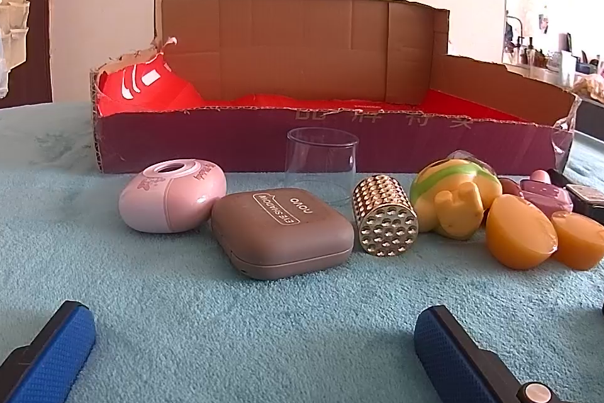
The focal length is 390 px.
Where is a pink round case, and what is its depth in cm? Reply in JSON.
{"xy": [170, 198], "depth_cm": 15.5}
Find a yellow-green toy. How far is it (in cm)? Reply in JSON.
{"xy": [453, 192], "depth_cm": 15.2}
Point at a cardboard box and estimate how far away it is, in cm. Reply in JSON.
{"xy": [296, 44], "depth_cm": 44.4}
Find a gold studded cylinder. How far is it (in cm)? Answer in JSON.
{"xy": [380, 203], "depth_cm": 14.8}
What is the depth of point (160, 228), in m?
0.16
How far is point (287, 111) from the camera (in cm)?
21.0
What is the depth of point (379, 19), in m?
0.43
